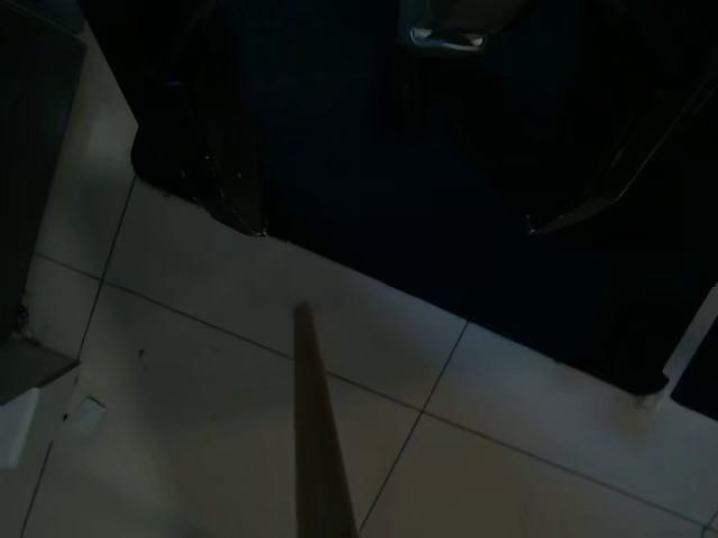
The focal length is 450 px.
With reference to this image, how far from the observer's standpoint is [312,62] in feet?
2.11

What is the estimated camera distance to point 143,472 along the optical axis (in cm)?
81.6

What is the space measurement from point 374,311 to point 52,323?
0.55 m

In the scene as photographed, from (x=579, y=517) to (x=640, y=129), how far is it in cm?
92.3

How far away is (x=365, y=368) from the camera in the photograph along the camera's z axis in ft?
2.45

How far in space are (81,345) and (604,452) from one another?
0.92 m

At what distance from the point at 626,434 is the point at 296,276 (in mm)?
622

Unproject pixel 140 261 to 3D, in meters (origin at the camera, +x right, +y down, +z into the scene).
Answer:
(-0.358, -0.026, 0.726)

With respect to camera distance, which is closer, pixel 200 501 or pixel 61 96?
pixel 61 96

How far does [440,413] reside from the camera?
0.76 metres

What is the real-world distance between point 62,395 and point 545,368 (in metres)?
0.82

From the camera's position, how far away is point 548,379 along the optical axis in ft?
2.42

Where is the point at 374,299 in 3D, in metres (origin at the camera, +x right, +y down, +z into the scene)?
(0.024, 0.036, 0.718)

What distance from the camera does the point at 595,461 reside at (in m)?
0.77

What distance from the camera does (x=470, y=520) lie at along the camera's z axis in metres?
0.81

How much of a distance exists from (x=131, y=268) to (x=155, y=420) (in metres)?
0.28

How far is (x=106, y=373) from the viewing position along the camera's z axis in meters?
0.77

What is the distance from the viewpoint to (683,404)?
738 mm

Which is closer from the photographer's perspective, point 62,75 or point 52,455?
point 62,75

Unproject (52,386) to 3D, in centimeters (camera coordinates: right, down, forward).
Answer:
(-49.4, 17.5, 71.1)
